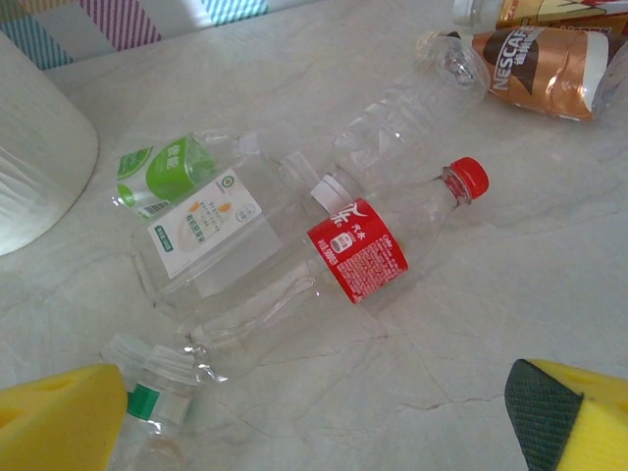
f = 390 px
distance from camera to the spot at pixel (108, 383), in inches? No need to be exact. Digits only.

3

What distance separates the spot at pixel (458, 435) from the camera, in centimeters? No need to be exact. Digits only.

23

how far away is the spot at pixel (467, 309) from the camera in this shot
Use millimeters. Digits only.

265

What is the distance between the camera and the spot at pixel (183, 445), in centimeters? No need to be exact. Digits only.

28

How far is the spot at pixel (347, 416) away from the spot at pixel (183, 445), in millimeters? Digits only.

126

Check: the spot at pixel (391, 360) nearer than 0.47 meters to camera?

Yep.

